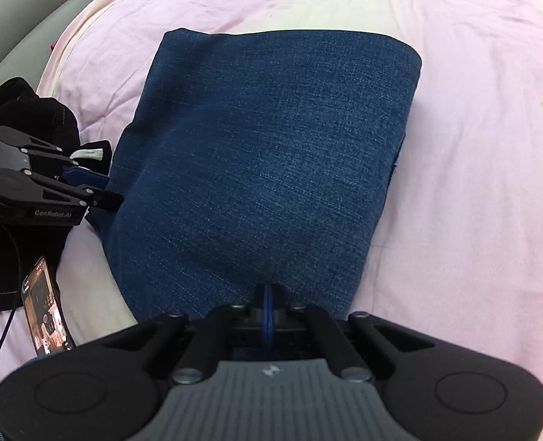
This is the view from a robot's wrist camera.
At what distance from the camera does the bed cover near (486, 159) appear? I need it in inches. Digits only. 5.7
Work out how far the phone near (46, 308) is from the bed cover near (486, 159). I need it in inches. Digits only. 15.7
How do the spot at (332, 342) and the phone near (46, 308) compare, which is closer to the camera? spot at (332, 342)
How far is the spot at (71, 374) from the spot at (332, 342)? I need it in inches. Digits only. 2.7
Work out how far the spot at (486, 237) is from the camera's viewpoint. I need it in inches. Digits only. 4.9
